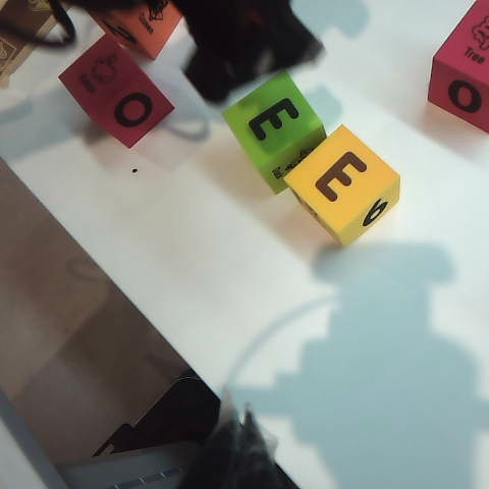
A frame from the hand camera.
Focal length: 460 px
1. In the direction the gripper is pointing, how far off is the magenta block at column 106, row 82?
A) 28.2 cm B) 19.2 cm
A
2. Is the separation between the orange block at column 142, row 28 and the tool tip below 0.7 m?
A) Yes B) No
A
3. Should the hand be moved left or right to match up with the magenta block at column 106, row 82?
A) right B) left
B
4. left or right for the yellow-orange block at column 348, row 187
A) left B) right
B
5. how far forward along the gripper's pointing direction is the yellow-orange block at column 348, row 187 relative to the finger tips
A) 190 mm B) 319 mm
A
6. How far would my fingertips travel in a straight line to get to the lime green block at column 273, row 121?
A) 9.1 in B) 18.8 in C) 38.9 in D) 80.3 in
A
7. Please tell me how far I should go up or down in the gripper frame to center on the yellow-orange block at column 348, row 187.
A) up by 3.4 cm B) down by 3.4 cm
B
